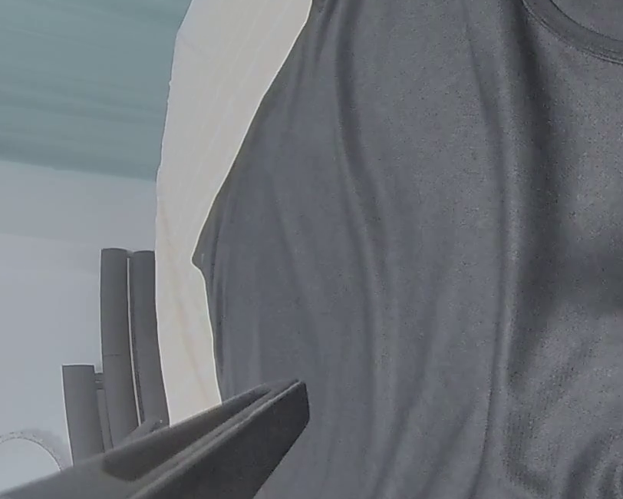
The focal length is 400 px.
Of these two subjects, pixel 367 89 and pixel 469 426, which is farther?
pixel 367 89

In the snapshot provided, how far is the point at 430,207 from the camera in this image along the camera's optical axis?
0.204 metres

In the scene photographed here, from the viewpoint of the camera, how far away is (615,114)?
4.47 inches

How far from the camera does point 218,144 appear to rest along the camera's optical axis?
593 millimetres

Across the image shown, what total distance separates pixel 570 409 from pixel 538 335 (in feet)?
0.113

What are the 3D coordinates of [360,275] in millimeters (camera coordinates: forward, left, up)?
(259, -30, -17)

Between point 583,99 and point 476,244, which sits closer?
point 583,99

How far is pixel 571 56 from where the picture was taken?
12.8cm

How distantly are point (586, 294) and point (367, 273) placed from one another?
143mm

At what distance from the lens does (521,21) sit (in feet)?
0.481

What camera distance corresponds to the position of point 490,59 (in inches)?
6.48

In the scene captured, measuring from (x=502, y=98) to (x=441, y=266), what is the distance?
0.294ft

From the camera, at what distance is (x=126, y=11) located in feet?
5.117

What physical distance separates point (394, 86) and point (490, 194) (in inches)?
4.26

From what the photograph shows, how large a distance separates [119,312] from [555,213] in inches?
97.42

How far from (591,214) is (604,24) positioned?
84mm

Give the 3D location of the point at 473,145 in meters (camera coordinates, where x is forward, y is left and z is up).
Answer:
(0.179, -0.077, 0.051)

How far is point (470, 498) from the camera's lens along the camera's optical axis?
18.1cm

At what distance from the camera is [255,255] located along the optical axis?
41.8 cm

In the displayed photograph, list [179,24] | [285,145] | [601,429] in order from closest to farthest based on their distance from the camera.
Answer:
[601,429], [285,145], [179,24]

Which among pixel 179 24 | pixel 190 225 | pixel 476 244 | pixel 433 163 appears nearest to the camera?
pixel 476 244

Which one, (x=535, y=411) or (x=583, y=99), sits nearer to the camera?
(x=583, y=99)

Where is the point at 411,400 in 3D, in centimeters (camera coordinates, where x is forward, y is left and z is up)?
(21.6, -5.1, -8.5)
